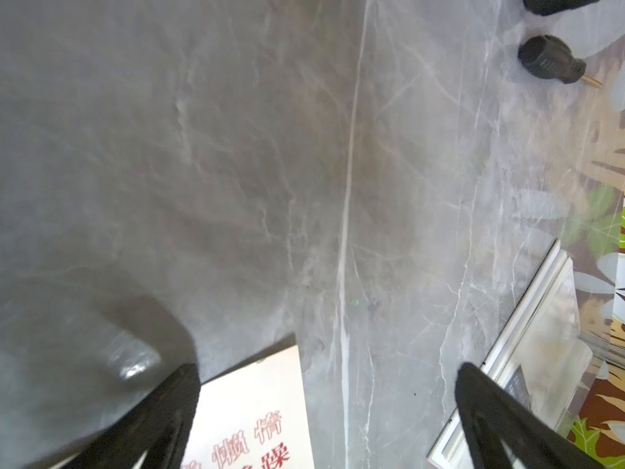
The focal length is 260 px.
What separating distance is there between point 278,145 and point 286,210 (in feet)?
0.077

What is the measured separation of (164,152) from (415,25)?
0.120 meters

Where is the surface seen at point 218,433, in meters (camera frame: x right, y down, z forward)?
(-0.039, 0.079, 0.114)

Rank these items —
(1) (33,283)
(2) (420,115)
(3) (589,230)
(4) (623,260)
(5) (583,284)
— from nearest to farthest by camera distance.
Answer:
(1) (33,283) < (2) (420,115) < (3) (589,230) < (5) (583,284) < (4) (623,260)

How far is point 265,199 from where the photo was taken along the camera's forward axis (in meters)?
0.102

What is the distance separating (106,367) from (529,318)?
0.335m

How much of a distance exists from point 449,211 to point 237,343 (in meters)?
0.140

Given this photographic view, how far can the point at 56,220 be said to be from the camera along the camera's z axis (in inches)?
2.95

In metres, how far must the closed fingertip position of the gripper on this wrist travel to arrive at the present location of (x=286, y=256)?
0.047

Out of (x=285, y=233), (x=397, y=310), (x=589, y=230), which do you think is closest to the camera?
(x=285, y=233)

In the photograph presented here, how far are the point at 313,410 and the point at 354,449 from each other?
54mm

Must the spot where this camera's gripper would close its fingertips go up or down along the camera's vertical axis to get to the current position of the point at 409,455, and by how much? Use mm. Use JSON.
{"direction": "down", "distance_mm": 112}

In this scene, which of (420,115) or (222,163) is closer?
(222,163)

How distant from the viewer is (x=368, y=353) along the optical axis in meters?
0.152

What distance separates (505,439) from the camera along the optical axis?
0.225ft

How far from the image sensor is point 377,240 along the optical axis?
0.136 metres

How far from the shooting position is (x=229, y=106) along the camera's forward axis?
0.292 ft

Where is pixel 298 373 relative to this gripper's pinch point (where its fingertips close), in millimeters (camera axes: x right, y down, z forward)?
(-12, 13, 33)

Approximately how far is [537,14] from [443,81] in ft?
0.292

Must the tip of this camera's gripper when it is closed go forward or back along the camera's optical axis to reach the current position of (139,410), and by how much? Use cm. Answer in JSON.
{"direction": "back", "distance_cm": 2.2}

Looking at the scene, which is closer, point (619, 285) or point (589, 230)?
point (589, 230)

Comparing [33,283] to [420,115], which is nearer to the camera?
[33,283]

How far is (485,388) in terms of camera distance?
77 millimetres

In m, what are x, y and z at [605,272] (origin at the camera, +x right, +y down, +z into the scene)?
(0.486, 0.059, 0.411)

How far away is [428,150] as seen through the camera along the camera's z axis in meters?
0.140

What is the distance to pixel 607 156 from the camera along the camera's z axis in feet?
0.968

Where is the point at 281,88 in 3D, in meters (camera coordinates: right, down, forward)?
(-0.011, -0.050, 0.096)
